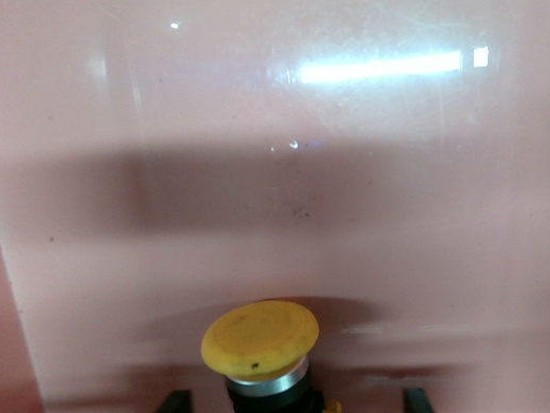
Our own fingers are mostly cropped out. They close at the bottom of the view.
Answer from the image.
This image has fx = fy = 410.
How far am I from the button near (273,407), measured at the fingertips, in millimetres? About 32mm from the button near (273,407).
